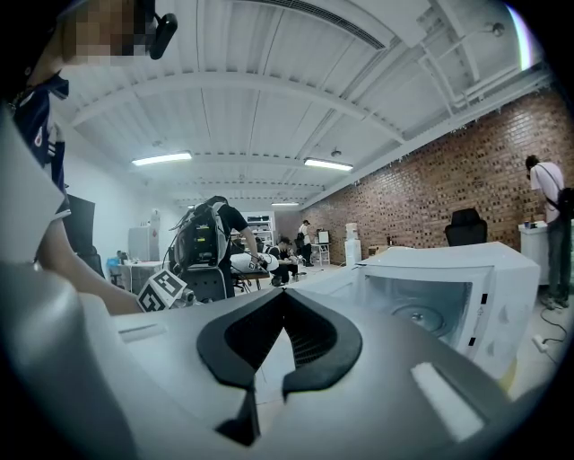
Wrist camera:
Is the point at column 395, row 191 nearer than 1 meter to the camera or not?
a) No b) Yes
a
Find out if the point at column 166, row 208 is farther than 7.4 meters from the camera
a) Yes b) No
b
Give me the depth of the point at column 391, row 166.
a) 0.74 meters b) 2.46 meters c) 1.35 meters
b
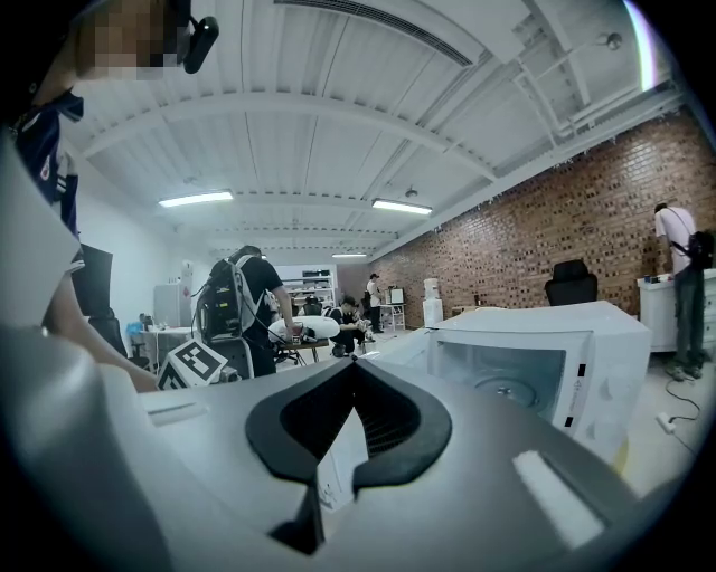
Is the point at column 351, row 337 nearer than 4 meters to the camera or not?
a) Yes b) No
a
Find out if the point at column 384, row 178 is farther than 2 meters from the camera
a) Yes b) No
a
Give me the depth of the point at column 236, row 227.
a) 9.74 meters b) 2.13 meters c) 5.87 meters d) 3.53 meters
d
